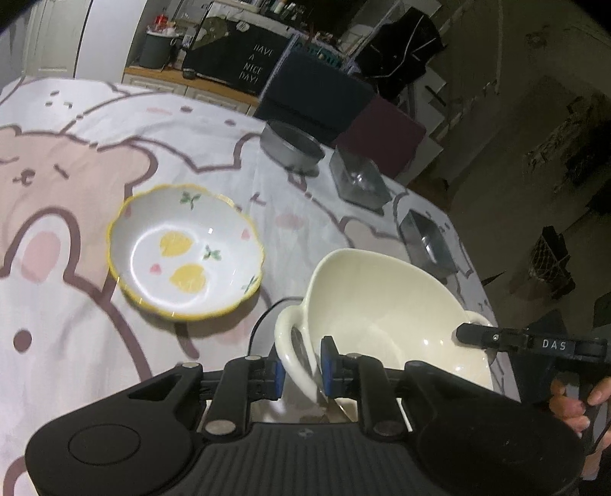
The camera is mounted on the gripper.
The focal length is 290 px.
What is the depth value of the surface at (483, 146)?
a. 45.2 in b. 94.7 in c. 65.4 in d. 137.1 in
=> b
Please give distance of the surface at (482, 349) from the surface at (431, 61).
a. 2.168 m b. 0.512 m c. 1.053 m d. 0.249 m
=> a
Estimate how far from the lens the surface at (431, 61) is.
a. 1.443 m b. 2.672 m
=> a
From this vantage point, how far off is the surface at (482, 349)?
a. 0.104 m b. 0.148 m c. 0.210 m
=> c
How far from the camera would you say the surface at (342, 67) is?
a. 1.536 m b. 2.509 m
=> a
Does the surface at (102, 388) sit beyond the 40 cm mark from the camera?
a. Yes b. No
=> b
